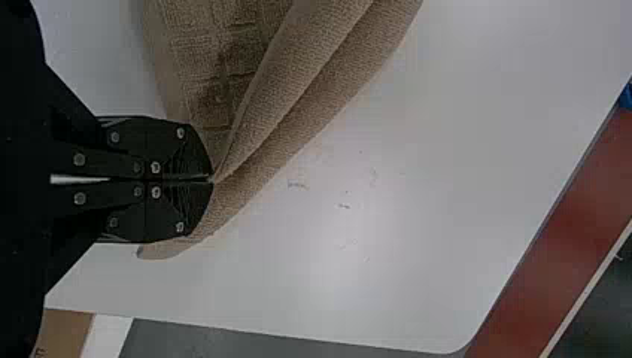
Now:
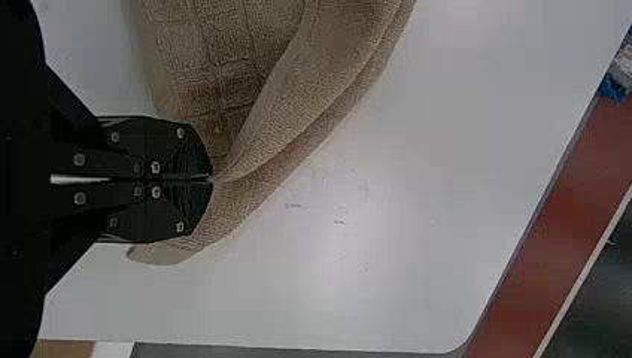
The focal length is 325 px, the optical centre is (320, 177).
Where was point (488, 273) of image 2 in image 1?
[495, 274]
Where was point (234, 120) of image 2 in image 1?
[237, 89]
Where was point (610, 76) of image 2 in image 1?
[630, 86]
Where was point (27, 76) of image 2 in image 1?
on the gripper
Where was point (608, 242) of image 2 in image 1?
[617, 257]
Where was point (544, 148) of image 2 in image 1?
[564, 146]
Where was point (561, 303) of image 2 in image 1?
[563, 315]
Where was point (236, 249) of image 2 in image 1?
[234, 227]
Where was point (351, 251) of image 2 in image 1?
[354, 239]
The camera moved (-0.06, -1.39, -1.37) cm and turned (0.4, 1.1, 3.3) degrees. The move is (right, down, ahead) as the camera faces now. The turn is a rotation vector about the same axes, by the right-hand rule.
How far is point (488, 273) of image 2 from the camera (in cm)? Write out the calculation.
Same point in image 1: (495, 274)
Lens distortion: small
Without the rotation = (495, 274) rotated by (-0.4, -1.1, -3.3) degrees = (493, 265)
Disparity in y = 265 - 273 = -8 px, too small to triangulate
Estimated depth: about 41.0 cm
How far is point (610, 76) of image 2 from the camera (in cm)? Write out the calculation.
Same point in image 1: (630, 86)
Lens distortion: small
Without the rotation = (630, 86) rotated by (-0.4, -1.1, -3.3) degrees = (612, 73)
Disparity in y = 73 - 76 = -3 px, too small to triangulate
Estimated depth: about 163.5 cm
